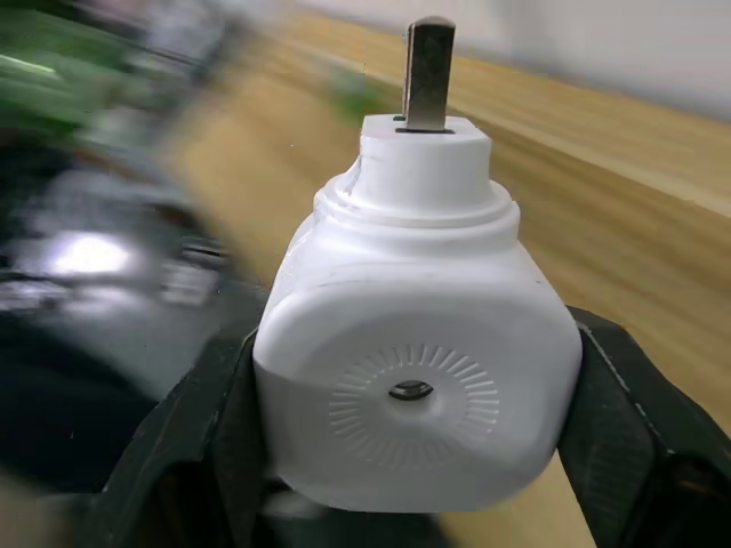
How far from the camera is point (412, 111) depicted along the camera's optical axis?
0.076 metres

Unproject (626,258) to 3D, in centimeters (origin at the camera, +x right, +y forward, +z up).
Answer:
(15.5, 26.7, 0.7)

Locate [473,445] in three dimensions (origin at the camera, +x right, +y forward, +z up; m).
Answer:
(0.019, 0.080, -0.031)

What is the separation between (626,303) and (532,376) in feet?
0.724

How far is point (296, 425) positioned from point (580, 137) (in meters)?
0.317

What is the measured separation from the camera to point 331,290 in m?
0.067

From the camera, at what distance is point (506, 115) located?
0.362 metres

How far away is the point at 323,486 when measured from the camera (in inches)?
3.26

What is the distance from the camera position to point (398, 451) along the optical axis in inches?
3.18

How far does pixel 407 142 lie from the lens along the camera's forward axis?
0.067m

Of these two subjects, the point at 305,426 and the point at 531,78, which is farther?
the point at 531,78

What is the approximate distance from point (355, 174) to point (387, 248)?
1.8 centimetres

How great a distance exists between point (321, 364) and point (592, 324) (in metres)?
0.049

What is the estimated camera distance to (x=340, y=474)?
8.2 centimetres

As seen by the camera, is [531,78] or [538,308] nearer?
[538,308]

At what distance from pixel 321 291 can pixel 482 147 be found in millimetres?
34

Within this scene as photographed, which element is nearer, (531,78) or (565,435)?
(565,435)

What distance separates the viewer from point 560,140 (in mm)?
326

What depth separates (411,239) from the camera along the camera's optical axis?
6.8cm

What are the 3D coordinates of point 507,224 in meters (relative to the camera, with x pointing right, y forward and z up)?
(0.023, 0.074, 0.008)

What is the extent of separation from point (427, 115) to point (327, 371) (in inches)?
1.81
